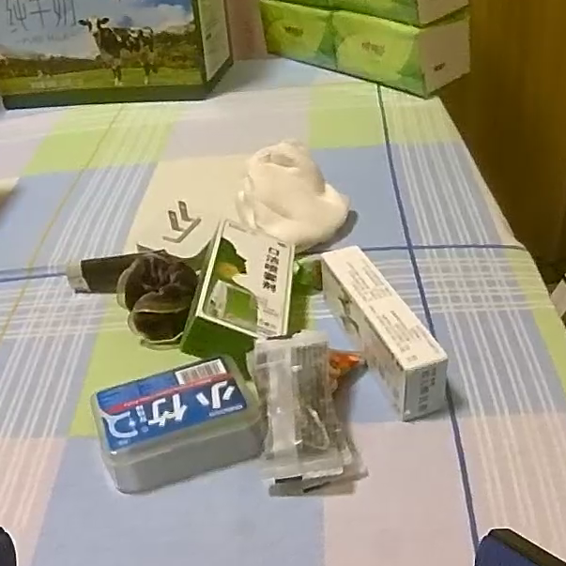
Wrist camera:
width of the small white box at pixel (x=406, y=358) in scene:
1.5 inches
depth reading for the small white box at pixel (x=406, y=358):
14.7 inches
